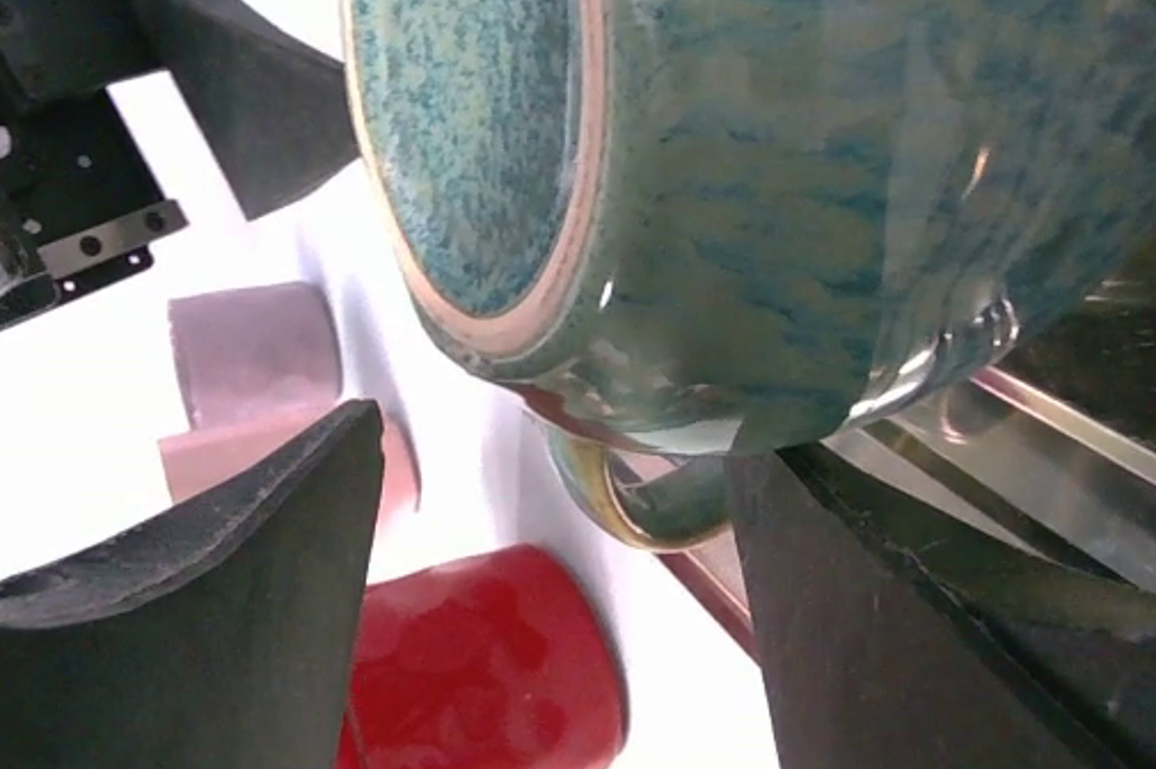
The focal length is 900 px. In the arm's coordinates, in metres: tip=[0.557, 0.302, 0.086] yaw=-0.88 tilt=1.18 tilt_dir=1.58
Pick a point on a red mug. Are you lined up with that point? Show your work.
Red mug: at (486, 708)
Spot straight below the gripper: (839, 343)
Offset right in the picture ≈ -0.081 m
Offset up in the picture ≈ -0.128 m
Picture right, in the arm's axes = (cos(yaw), sin(yaw)) = (cos(-0.88), sin(-0.88)) = (0.637, -0.771)
Picture up, in the arm's axes = (-sin(yaw), cos(yaw)) = (0.771, 0.637)
Move = offset right × picture right + offset up × picture up = -0.081 × (0.637, -0.771) + (-0.128) × (0.771, 0.637) = (-0.150, -0.019) m
New position = tip + move = (0.557, 0.302) + (-0.150, -0.019) = (0.407, 0.283) m
Distance to move = √((-0.150)² + (-0.019)²) = 0.151 m
Lined up (within 0.02 m)? 0.151 ≥ 0.02, so no
